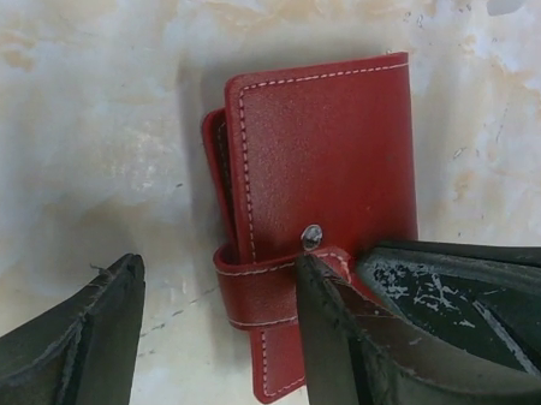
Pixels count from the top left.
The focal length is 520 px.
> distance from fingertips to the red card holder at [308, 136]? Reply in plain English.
From the end effector fingertips to the red card holder at [308, 136] it is 4.7cm.
